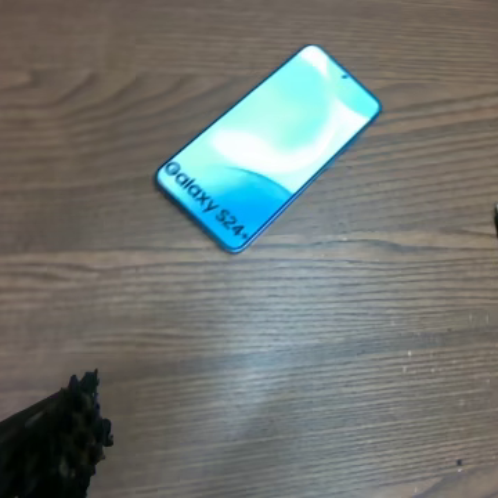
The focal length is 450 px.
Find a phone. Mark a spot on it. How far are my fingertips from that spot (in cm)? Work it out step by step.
Where the fingertips would meet: at (309, 409), depth ≈ 9.5 cm
Phone: at (255, 158), depth ≈ 29.8 cm
Ahead = object depth - fingertip depth = 29.8 - 9.5 = 20.3 cm
Right of the fingertips ≈ -3.8 cm
Down from the fingertips ≈ -9.5 cm
Straight-line distance = sqrt(ahead^2 + right^2 + down^2) = sqrt(20.3^2 + (-3.8)^2 + (-9.5)^2) = 22.7 cm
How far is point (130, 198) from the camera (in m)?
0.28
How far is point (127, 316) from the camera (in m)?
0.27
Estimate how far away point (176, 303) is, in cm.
27.6
